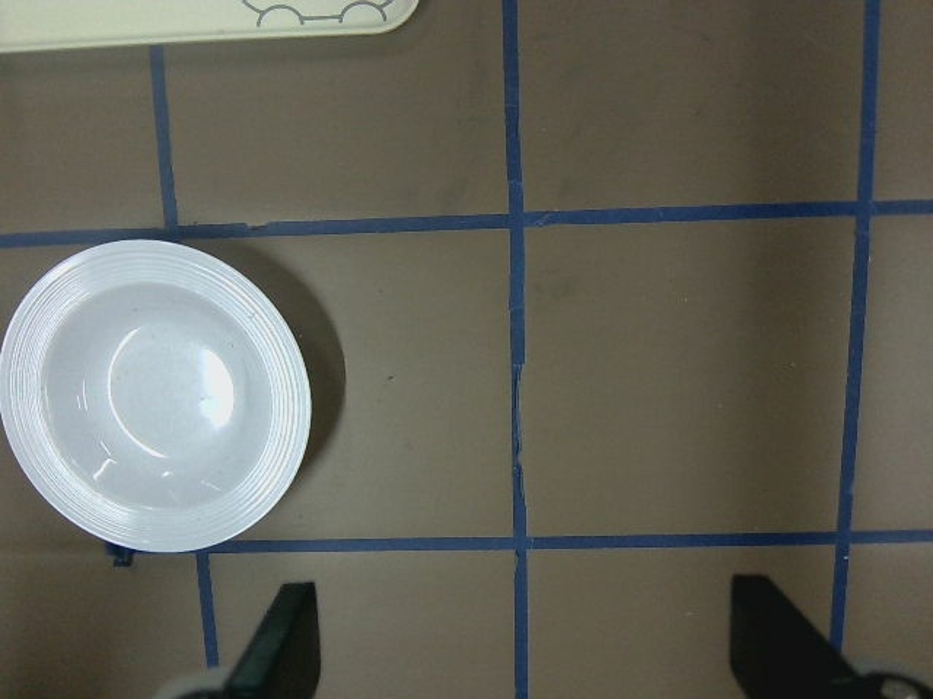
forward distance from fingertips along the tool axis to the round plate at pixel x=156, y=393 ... 33 cm
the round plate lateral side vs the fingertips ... Left
